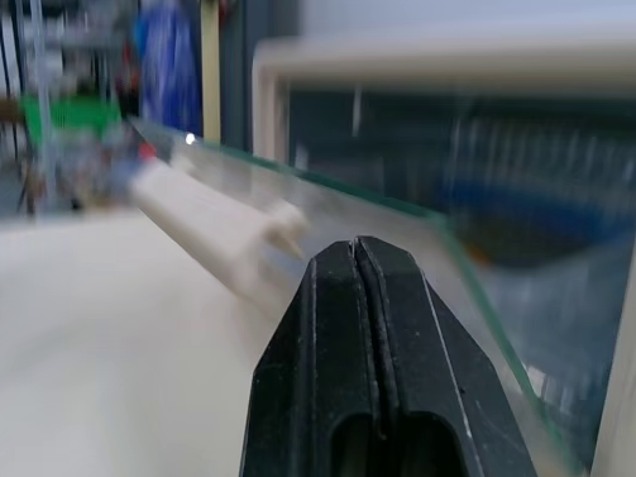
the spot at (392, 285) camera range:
7.4 centimetres.
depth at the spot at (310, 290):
7.6 centimetres.
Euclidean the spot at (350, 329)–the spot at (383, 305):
0.6 centimetres.
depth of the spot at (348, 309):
7.1 centimetres.
